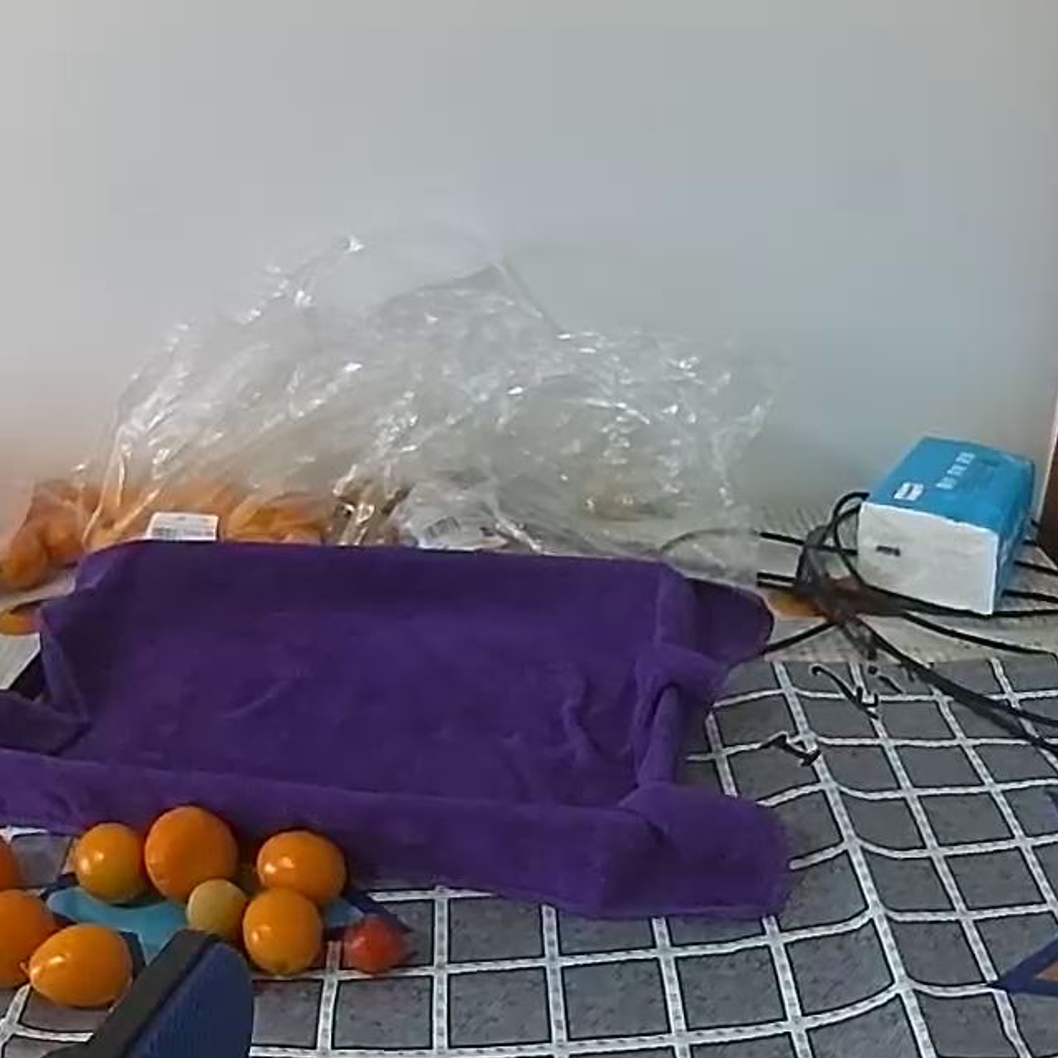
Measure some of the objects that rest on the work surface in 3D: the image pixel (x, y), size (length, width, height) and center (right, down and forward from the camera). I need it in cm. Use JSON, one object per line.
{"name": "orange fruit", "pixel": [106, 860], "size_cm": [3.0, 1.9, 2.3], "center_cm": [-17.7, 13.6, 38.3]}
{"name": "orange fruit", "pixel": [187, 846], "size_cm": [3.3, 2.6, 3.1], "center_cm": [-13.9, 13.1, 38.2]}
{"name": "orange fruit", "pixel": [307, 863], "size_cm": [3.3, 1.7, 2.3], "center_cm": [-9.1, 13.4, 38.2]}

